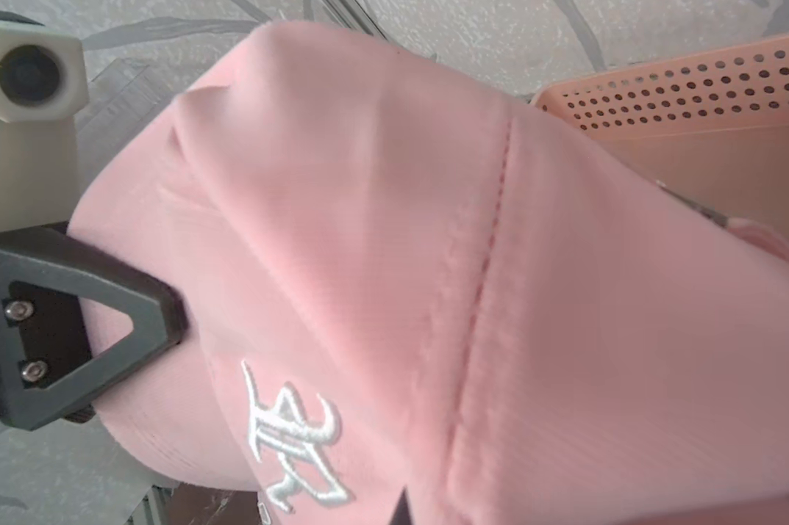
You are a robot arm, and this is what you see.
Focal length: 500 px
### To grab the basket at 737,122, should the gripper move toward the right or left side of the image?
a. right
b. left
a

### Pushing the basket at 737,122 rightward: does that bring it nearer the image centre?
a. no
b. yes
a

